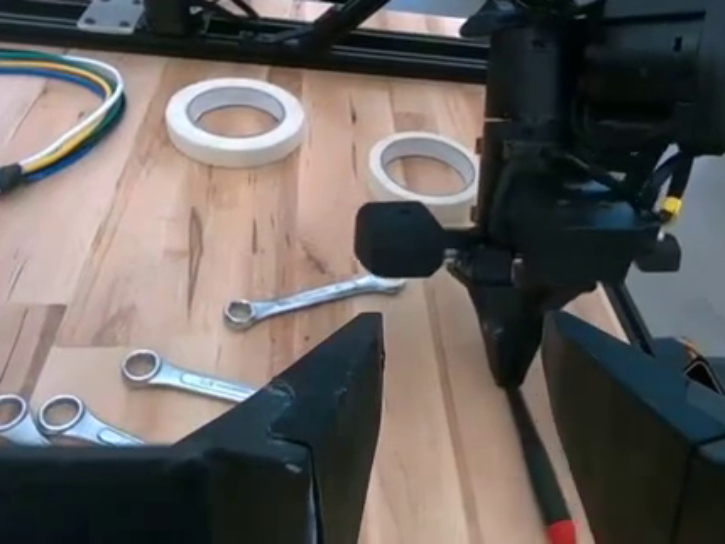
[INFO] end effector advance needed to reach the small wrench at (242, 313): 21.0 cm.
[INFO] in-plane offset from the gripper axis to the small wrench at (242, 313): 12.1 cm to the left / 10.1 cm down.
